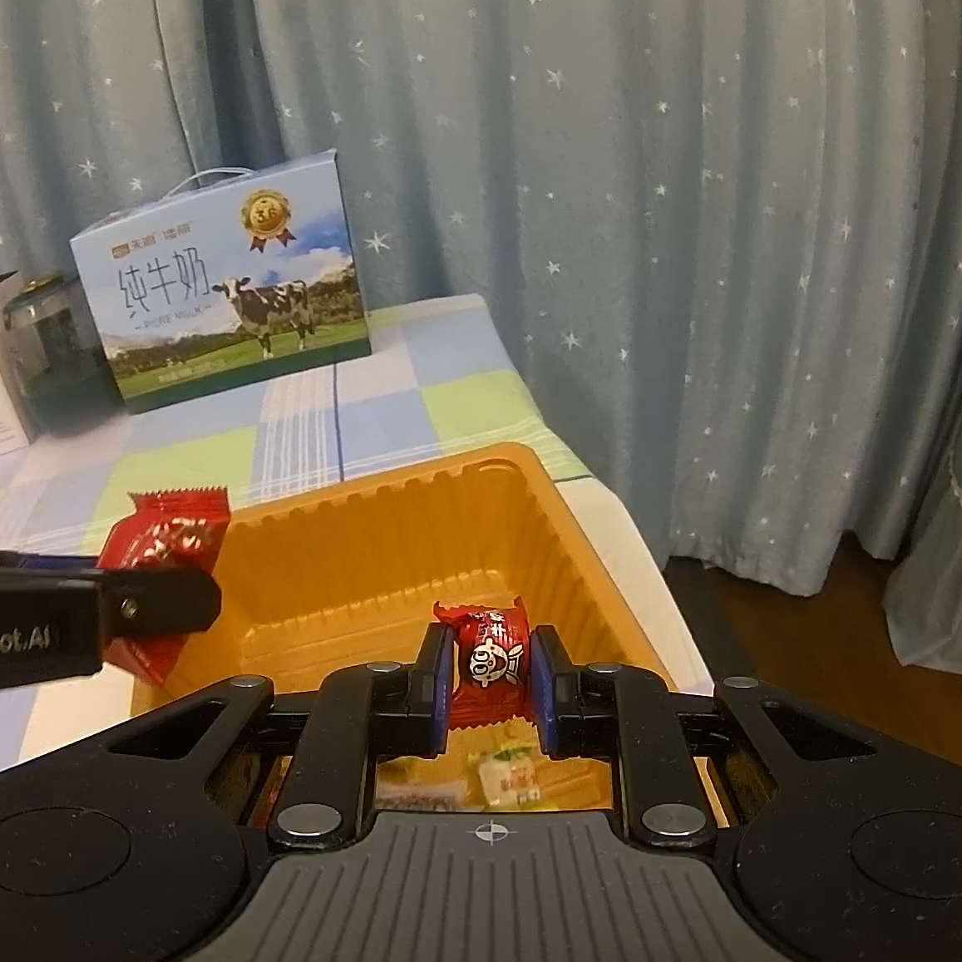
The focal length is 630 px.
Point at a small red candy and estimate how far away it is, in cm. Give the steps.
Position in the image: (490, 638)
Edge pixels: (479, 607), (495, 723)
Apparent span = sqrt((495 - 479)^2 + (723 - 607)^2) = 117 px
True span ≈ 2.8 cm
Depth = focal length * true span / apparent span = 630 * 2.8 / 117 = 15.1 cm
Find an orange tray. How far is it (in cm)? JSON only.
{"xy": [333, 578], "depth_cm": 33.9}
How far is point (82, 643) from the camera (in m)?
0.096
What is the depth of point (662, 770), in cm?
6.6
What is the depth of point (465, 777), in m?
0.245
